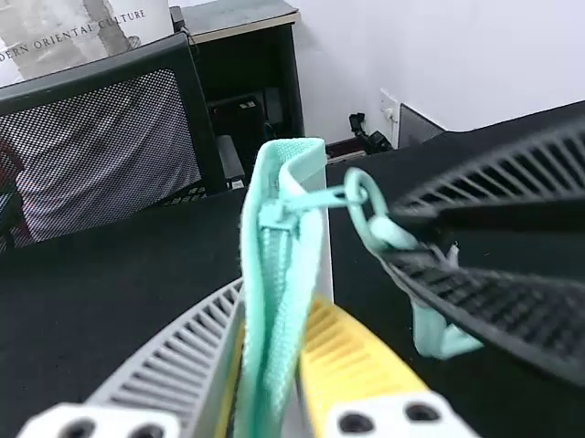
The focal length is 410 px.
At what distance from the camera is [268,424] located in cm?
9.8

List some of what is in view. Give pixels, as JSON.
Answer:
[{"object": "teal pull strap", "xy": [430, 319]}]

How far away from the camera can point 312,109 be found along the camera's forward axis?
202.7 cm

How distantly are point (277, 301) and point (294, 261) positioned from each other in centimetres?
1.2

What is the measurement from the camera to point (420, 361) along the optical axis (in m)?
0.32

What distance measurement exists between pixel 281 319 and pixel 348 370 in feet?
0.08

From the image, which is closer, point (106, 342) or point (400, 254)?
point (400, 254)

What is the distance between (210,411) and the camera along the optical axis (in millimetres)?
81

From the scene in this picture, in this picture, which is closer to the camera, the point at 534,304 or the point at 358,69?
the point at 534,304

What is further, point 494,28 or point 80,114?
point 494,28

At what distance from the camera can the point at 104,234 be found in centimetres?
50.5

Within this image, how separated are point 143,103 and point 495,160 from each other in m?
0.61

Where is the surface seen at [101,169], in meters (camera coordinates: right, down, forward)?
(-0.303, -0.076, 0.697)

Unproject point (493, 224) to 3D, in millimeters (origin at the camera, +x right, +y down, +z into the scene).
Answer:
(54, 3, 107)

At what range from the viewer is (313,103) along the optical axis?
2001mm

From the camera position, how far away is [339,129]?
2.05 meters

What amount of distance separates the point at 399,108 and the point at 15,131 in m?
1.36

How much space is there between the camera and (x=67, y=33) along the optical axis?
2.891 ft
